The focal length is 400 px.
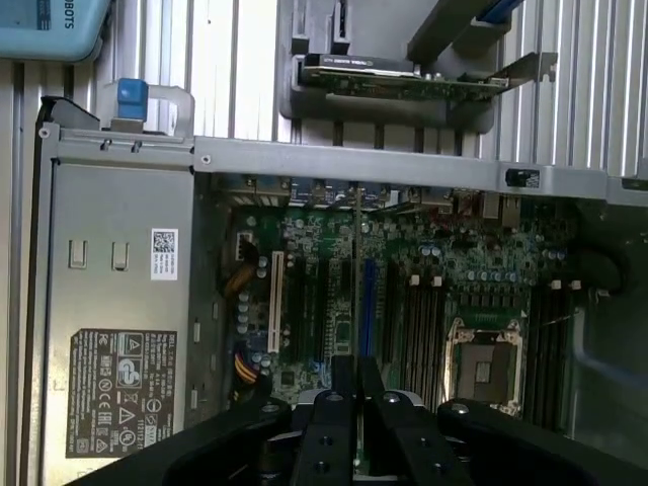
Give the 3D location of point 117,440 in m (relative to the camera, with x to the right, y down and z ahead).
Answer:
(-0.102, 0.096, 0.196)

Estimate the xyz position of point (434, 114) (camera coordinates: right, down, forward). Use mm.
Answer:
(108, -128, 383)

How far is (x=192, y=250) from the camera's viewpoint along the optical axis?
0.668ft

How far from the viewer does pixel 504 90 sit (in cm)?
31.1

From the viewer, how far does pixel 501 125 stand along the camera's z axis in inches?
15.55

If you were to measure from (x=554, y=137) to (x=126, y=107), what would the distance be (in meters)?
0.393

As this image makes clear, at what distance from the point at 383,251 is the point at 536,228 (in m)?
0.151

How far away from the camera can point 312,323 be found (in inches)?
14.00

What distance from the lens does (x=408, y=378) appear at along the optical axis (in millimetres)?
364

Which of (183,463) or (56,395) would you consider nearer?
(183,463)

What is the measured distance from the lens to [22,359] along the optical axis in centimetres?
34.5

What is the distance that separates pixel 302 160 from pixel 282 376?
0.731ft

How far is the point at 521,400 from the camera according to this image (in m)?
0.379

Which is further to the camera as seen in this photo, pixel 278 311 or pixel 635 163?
pixel 635 163

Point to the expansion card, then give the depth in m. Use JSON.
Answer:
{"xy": [405, 78], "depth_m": 0.299}

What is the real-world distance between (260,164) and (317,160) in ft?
0.092

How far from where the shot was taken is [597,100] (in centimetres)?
40.6

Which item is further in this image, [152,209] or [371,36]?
[371,36]
